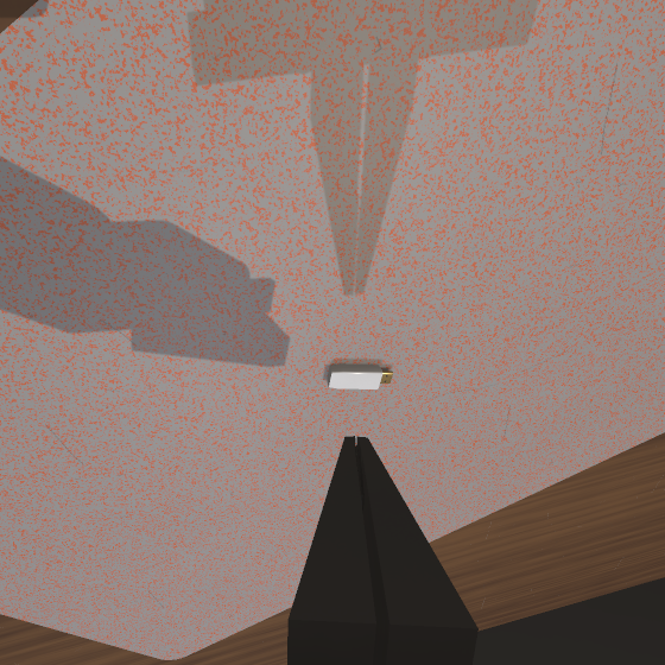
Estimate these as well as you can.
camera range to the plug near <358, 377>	8.5 in
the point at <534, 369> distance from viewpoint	9.7 in
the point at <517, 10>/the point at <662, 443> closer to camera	The point at <517, 10>
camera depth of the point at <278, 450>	9.8 in
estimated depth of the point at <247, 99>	5.6 in
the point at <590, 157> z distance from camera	7.0 in
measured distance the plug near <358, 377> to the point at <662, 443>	10.8 in
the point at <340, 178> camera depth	6.4 in
